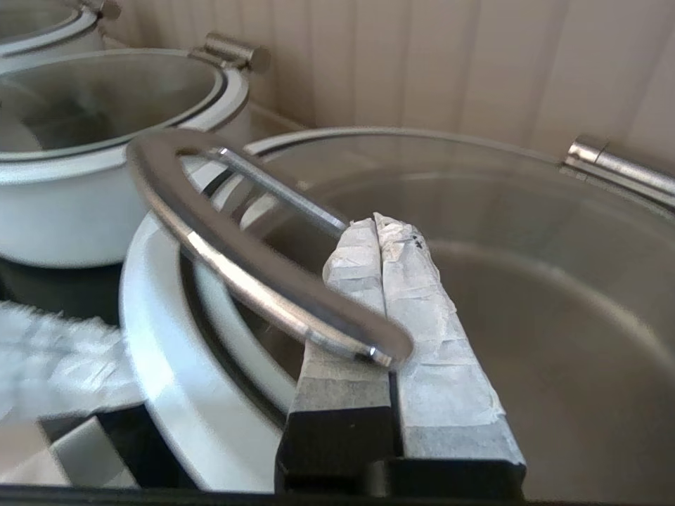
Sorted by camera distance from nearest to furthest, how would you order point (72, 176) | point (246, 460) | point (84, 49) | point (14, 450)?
1. point (246, 460)
2. point (14, 450)
3. point (72, 176)
4. point (84, 49)

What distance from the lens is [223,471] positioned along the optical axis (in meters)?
0.108

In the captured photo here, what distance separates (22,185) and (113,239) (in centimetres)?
8.3

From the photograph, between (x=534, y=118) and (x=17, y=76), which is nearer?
(x=534, y=118)

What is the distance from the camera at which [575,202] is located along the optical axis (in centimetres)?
31.3

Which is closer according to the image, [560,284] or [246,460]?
[246,460]

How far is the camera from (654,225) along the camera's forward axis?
297 mm

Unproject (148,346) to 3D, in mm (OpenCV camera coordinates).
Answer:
(-59, 29, 141)

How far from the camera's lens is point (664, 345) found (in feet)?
0.823

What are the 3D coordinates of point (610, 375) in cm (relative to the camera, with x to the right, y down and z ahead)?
(15.8, 7.1, 25.7)

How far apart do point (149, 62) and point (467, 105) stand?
1.297 ft

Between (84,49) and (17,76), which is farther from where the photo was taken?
(84,49)

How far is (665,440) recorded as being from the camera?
8.51 inches

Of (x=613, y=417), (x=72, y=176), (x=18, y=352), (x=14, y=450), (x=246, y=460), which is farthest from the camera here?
(x=72, y=176)

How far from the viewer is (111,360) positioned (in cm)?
14.3

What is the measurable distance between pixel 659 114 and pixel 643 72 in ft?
0.108

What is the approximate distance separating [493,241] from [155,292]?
0.249 m

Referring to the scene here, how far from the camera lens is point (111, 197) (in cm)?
39.5

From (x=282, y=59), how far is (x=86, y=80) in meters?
0.248

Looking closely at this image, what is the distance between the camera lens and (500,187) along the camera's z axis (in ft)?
1.067

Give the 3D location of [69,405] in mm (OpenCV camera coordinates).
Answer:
(-83, 47, 139)

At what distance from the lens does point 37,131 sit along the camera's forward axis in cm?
50.2

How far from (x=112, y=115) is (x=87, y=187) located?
0.718 feet
